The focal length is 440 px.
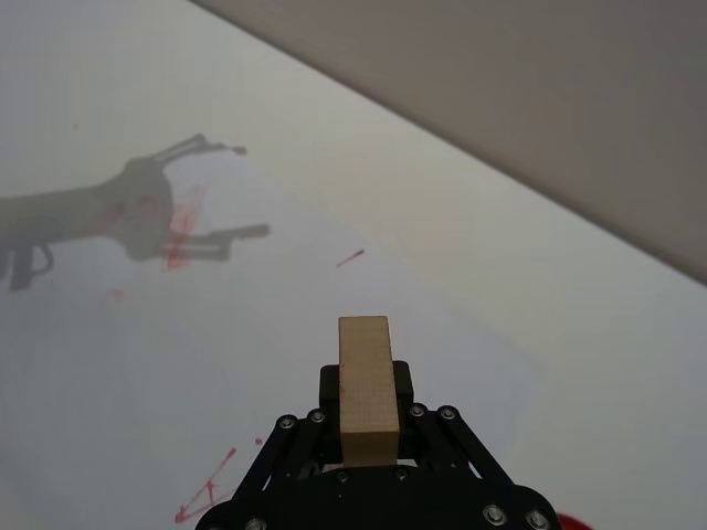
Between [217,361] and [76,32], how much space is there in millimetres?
391

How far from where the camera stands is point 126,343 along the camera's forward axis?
22.2 centimetres

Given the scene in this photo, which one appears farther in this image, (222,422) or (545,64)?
(545,64)

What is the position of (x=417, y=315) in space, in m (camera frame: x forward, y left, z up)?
(0.257, -0.038, -0.029)

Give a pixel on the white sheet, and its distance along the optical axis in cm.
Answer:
(276, 332), 23.6 cm

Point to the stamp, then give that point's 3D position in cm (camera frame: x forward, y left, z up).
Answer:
[367, 387], at (14.6, -0.5, -4.1)

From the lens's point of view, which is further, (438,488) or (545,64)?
(545,64)

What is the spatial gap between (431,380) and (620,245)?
177 mm

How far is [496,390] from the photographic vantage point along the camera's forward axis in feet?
0.775

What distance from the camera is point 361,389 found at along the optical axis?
146 millimetres

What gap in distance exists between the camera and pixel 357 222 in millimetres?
297

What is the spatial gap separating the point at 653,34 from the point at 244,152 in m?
0.270

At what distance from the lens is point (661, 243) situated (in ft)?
0.994

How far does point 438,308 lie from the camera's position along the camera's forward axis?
0.262 metres

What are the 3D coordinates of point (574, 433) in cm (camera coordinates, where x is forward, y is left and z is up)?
(22.6, -11.6, -8.8)

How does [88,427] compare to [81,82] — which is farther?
[81,82]

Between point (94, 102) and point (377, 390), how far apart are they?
1.145ft

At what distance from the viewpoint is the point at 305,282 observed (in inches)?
10.26

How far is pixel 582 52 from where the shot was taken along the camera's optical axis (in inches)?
10.58
